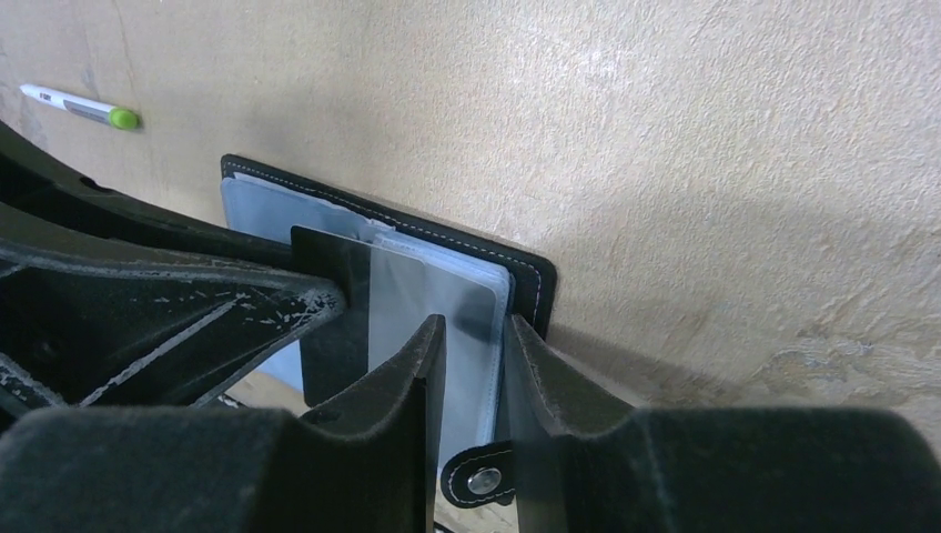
Prompt: Give me the fingertip distance to the sleeve pages at (466, 283).
Response: 1.3 cm

